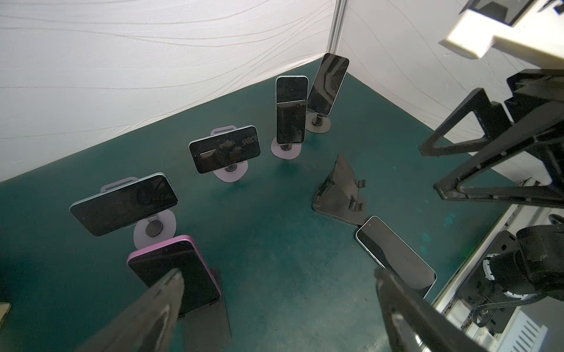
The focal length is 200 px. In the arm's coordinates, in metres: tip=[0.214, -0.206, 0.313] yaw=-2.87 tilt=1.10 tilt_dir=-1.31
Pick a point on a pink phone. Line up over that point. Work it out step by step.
Pink phone: pixel (174, 271)
Where the gripper would land: (272, 313)
Offset right in the picture ≈ -0.047 m
Offset up in the picture ≈ 0.004 m
Picture right, in the arm's axes = (cos(yaw), sin(yaw)) = (cos(-2.87), sin(-2.87)) = (-0.963, -0.268)
Picture up, in the arm's axes = (-sin(yaw), cos(yaw)) = (0.268, -0.963)
Move = offset right × picture right + offset up × picture up = -0.047 × (-0.963, -0.268) + 0.004 × (0.268, -0.963) = (0.046, 0.009) m
New position = tip + move = (0.214, -0.206) + (0.046, 0.009) = (0.260, -0.197) m
Length of the move = √(0.046² + 0.009²) = 0.047 m
Lined up before the move (within 0.02 m)? 0.047 ≥ 0.02, so no
